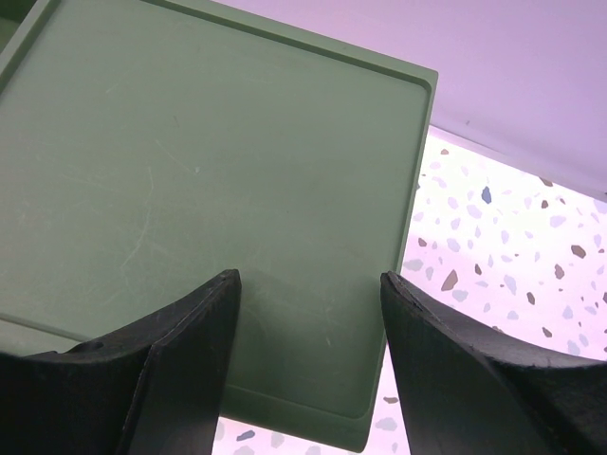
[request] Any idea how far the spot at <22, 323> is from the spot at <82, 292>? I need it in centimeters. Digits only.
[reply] 2.3
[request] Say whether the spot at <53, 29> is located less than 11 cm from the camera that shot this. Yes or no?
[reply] no
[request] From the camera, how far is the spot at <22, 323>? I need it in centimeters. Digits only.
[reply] 14.0
